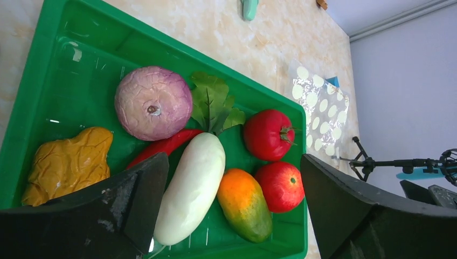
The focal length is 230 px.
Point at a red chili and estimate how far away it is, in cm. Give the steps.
Location: (165, 145)
Endpoints: (133, 160), (202, 131)
Apparent span = sqrt((202 - 133)**2 + (160 - 131)**2) = 75 px
True span ~ 8.8 cm
Distance = focal length * true span / apparent span = 230 * 8.8 / 75 = 27.0 cm
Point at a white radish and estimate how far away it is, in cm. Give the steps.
Location: (189, 195)
Endpoints: (166, 245), (216, 137)
Apparent span = sqrt((216 - 166)**2 + (245 - 137)**2) = 119 px
True span ~ 12.6 cm
Distance = focal length * true span / apparent span = 230 * 12.6 / 119 = 24.4 cm
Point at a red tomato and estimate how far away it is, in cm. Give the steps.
Location: (269, 133)
Endpoints: (251, 152), (287, 116)
Apparent span = sqrt((287 - 251)**2 + (152 - 116)**2) = 51 px
True span ~ 7.7 cm
Distance = focal length * true span / apparent span = 230 * 7.7 / 51 = 34.7 cm
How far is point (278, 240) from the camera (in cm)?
38.6
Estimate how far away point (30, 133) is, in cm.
15.7
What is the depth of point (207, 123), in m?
0.304
